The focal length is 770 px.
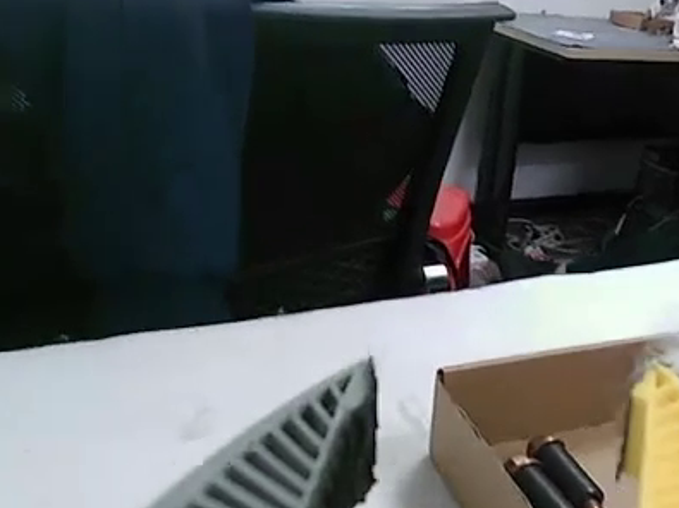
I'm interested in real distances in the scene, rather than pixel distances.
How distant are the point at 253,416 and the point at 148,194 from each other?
15.5 cm

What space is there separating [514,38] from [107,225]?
1.728 metres

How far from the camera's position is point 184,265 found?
483 mm

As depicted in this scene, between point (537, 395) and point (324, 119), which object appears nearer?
point (537, 395)

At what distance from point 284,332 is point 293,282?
24.0cm

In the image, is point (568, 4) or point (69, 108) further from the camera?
point (568, 4)

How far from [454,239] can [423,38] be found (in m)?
0.809

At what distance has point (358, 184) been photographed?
66.8 centimetres

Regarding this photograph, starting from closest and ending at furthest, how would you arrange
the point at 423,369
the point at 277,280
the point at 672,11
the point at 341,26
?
the point at 423,369
the point at 341,26
the point at 277,280
the point at 672,11

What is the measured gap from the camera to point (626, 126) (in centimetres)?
228.9

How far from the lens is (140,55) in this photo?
0.454 metres

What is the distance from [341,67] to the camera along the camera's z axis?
0.556 metres

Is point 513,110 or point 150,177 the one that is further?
point 513,110

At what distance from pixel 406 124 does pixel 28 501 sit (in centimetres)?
42.0

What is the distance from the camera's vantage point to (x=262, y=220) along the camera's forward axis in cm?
62.1

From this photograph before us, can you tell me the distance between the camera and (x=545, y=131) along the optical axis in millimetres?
2214

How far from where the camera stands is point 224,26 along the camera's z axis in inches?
18.46

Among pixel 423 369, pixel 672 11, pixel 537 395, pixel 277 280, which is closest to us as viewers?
pixel 537 395

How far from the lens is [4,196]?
0.534m

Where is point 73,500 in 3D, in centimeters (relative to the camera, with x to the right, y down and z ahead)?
(-11.0, 10.2, 34.3)

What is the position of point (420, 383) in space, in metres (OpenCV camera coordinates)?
(0.044, 0.070, 0.418)

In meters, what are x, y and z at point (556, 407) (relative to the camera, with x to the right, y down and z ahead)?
(0.106, 0.076, 0.376)

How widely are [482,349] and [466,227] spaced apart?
988mm
